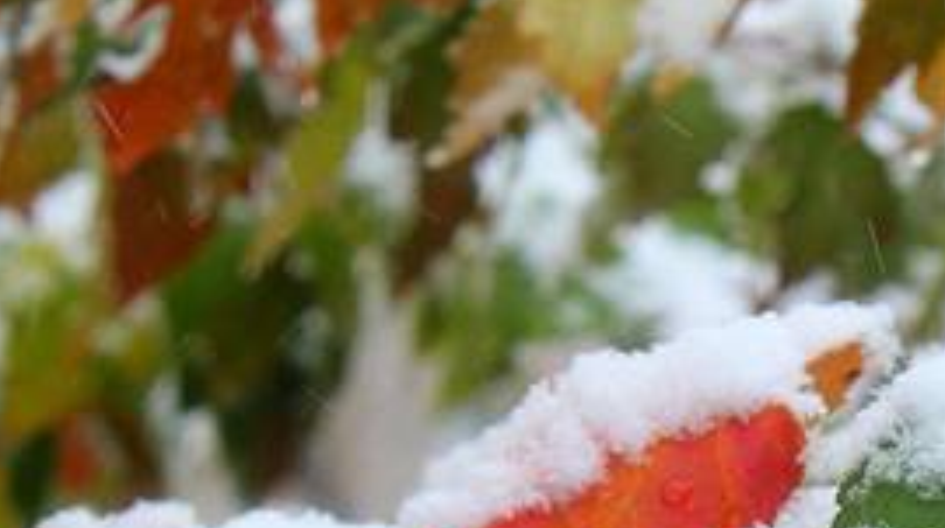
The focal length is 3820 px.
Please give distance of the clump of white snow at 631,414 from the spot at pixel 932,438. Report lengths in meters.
0.046 m
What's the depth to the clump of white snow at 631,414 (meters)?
0.486 m
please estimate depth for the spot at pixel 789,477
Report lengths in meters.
0.486 m
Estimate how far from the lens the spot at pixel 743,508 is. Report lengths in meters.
0.481 m
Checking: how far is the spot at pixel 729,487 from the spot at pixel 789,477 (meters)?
0.009 m
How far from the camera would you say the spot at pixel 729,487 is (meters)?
0.481 m
